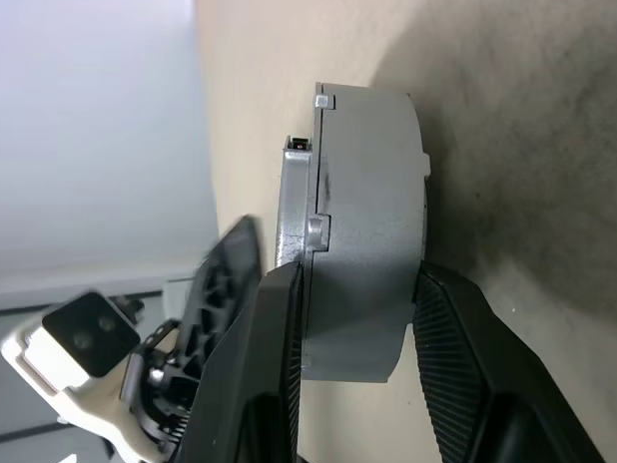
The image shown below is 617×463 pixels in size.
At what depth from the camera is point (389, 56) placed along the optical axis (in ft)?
0.454

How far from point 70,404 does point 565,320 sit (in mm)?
197

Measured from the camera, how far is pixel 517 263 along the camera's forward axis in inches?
3.77

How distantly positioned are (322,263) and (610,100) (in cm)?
6.2

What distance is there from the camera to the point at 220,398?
0.197ft

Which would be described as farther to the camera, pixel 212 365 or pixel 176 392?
pixel 176 392

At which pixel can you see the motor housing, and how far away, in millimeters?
(367, 258), 87 millimeters

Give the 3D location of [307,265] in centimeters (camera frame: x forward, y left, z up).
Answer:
(8.7, 0.0, -0.8)

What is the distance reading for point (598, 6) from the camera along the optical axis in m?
0.071

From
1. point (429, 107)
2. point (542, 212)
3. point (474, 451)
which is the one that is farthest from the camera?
point (429, 107)

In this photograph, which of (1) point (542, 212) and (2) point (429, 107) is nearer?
(1) point (542, 212)

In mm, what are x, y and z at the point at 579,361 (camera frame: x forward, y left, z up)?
(83, -57, -28)

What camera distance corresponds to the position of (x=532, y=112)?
3.38 inches

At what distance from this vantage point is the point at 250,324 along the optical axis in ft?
0.231

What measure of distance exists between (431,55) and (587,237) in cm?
6.8

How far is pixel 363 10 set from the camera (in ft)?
0.493

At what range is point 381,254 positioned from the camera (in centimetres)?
8.7

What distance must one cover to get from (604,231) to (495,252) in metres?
0.029
